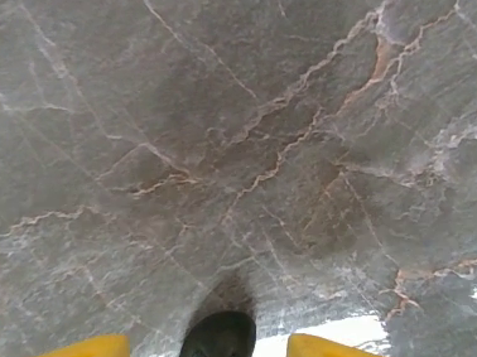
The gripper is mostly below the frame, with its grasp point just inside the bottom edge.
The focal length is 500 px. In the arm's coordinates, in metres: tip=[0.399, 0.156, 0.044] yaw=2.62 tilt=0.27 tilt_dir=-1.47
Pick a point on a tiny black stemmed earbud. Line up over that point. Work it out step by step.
Tiny black stemmed earbud: at (221, 341)
Spot straight below the gripper: (224, 292)
Error right in the picture ≈ 0.000 m
Error up in the picture ≈ -0.008 m
Picture right, in the arm's axes = (cos(yaw), sin(yaw)) = (cos(2.62), sin(2.62)) = (-0.867, 0.498)
Picture up, in the arm's axes = (-sin(yaw), cos(yaw)) = (-0.498, -0.867)
Move = error right * picture right + error up * picture up = 0.000 * (-0.867, 0.498) + (-0.008) * (-0.498, -0.867) = (0.004, 0.007) m
New position = tip + move = (0.399, 0.156) + (0.004, 0.007) = (0.403, 0.163) m
Length of the move = sqrt(0.004^2 + 0.007^2) = 0.008 m
Lined up before moving (within 0.02 m)? 0.008 < 0.02, so yes
